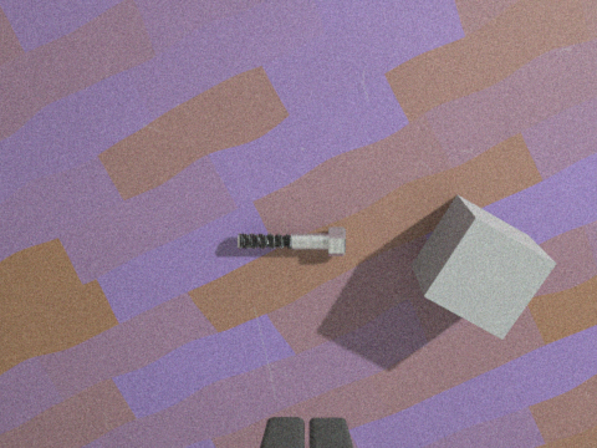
Estimate depth: the bolt located at (x=297, y=242). Give it in m. 0.256m
How far back from the lens is the cube located at (x=480, y=268)? Give it in m. 0.233m
What distance is the surface at (x=585, y=340) from the camera at? Give it in m. 0.273m
Okay, the surface at (x=450, y=258) versus the surface at (x=399, y=418): which one's closer to the camera? the surface at (x=450, y=258)
